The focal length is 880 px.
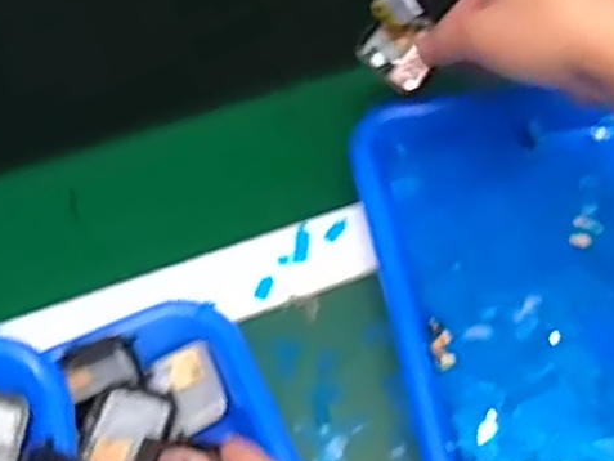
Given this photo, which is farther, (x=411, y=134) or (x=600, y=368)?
(x=411, y=134)

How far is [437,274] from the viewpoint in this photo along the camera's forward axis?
43.9 centimetres

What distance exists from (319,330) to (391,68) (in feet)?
0.481

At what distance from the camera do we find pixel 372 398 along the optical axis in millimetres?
418

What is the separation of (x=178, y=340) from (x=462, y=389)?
13.3cm

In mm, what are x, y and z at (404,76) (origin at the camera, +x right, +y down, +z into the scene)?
(53, -82, 471)

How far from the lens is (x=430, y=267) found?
44.1 centimetres

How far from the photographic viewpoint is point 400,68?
1.542 ft

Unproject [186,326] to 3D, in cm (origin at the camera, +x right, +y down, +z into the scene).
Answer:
(-5.5, 4.4, 41.0)

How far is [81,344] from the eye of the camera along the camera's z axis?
1.317 feet

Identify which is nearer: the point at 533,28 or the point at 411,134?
the point at 533,28

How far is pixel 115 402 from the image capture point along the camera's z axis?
0.407 metres

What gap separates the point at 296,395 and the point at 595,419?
139 mm

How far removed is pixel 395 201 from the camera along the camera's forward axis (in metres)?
0.453

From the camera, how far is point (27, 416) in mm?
364

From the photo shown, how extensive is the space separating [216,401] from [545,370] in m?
0.154

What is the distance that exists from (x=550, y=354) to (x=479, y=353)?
0.034 meters

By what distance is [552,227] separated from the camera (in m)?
0.454

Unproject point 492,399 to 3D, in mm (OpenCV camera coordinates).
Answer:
(86, 78, 404)

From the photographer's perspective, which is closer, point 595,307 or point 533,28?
point 533,28

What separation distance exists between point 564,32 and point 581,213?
0.119 m
